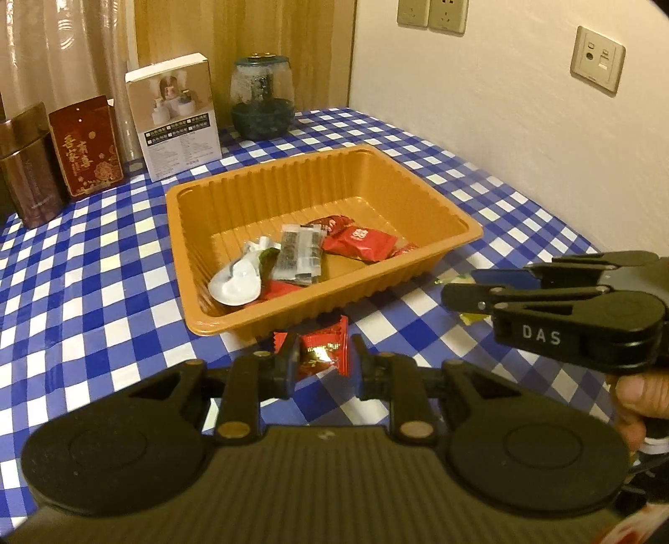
Along the viewing direction, how far away is pixel [298, 496]?
A) 2.5 inches
B) 1.7 inches
B)
Along the viewing direction, how far away is pixel [114, 336]?
A) 2.0 inches
B) 4.4 inches
C) 0.9 inches
D) 9.6 inches
D)
Along the viewing direction, how far away is pixel [478, 352]?
A) 15.1 inches
B) 9.9 inches
B)
